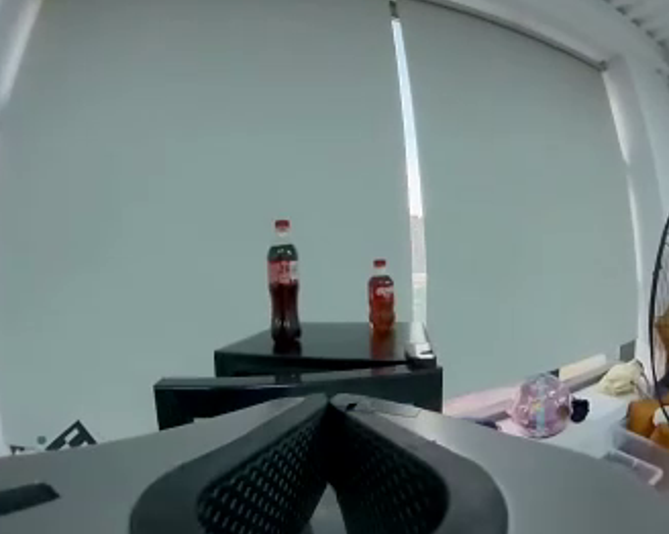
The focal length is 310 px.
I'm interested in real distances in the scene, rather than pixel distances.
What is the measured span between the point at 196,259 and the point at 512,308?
51.76 inches

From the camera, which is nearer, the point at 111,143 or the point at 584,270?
the point at 111,143

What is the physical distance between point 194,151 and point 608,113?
2.49 m

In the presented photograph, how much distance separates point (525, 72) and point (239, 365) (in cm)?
190.5

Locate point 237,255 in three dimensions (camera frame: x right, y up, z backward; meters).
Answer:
(-0.329, 0.036, -1.020)

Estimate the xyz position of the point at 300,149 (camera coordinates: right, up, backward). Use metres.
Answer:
(-0.123, 0.426, -1.068)

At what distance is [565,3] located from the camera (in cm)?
117.8

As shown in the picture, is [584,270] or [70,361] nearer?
[70,361]

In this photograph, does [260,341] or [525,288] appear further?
[525,288]

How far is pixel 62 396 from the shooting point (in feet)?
2.85

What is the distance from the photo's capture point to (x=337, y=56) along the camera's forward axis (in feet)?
3.61

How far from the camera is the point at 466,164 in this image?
122.4 cm

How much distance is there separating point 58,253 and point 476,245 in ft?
5.29

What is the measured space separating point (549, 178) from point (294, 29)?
4.601 feet

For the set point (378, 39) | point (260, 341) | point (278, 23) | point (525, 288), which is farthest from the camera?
point (525, 288)

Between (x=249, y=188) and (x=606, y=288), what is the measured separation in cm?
195.8

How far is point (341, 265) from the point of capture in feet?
3.62

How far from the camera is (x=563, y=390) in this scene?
3.801 feet

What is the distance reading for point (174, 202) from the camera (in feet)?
3.18

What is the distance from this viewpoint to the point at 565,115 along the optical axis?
1.40 meters

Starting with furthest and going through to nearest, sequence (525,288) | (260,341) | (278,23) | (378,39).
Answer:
(525,288)
(378,39)
(278,23)
(260,341)

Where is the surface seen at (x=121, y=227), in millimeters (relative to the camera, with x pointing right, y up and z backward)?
(-729, 127, -926)

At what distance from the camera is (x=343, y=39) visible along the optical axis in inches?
43.50
